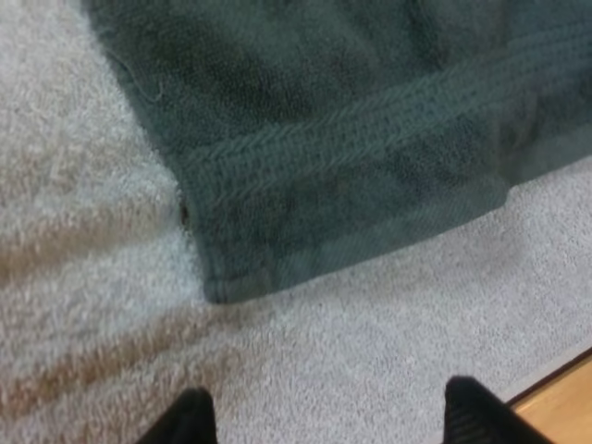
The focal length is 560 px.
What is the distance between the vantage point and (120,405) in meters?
0.162

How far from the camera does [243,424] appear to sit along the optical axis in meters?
0.180

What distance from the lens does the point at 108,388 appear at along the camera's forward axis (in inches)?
6.32

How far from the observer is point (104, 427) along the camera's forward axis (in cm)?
16.0
